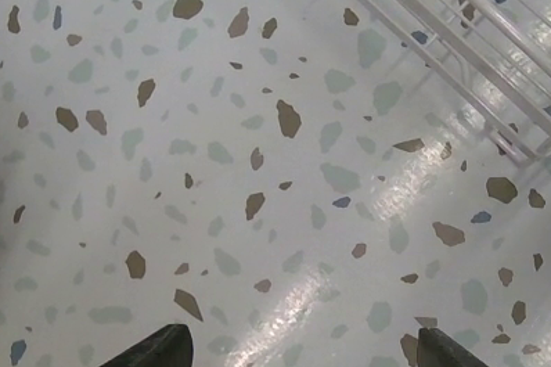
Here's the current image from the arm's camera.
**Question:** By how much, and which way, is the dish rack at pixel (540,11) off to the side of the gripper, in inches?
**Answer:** 5.2 right

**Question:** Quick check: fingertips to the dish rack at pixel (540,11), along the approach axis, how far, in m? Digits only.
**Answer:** 0.235

